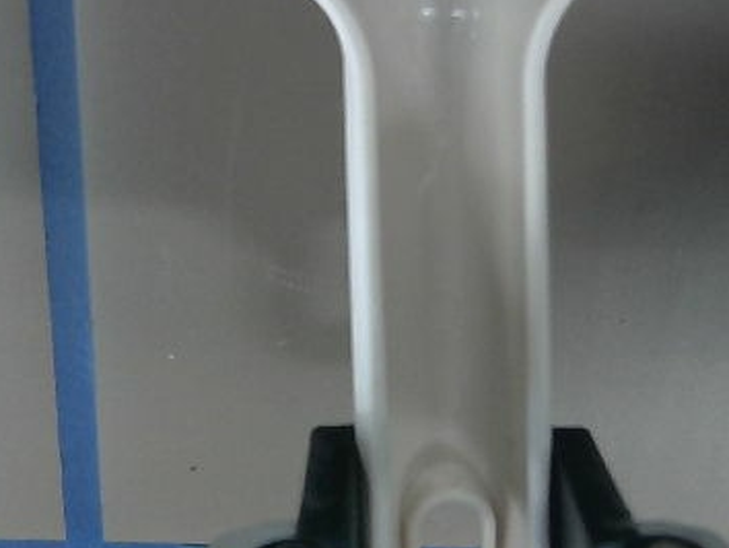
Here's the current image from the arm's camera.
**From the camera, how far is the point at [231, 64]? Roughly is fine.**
Its depth is about 22 cm.

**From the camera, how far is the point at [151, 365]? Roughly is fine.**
Its depth is about 24 cm.

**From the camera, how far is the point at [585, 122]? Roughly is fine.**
Its depth is about 22 cm.

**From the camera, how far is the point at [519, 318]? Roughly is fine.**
Its depth is about 16 cm.

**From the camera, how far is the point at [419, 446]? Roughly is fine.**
Its depth is about 16 cm.

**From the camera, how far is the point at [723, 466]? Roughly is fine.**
Its depth is about 26 cm.

